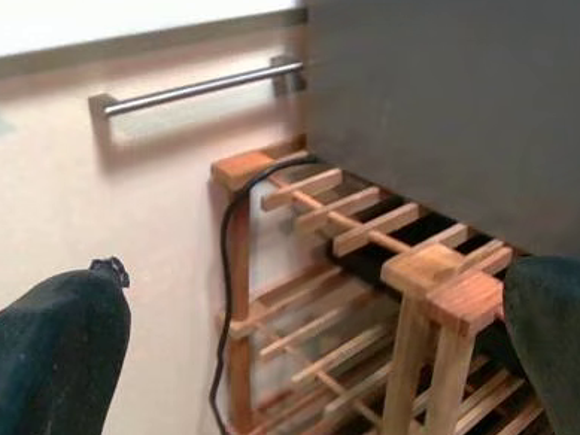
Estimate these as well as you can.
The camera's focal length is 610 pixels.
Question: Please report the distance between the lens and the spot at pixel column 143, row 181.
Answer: 51.5cm

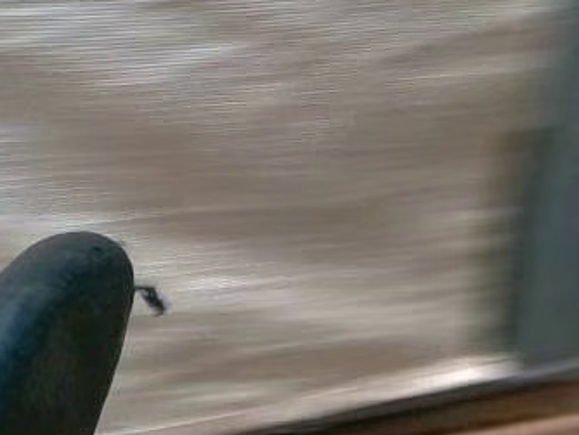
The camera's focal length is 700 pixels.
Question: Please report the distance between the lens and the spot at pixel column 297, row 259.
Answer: 32.7cm

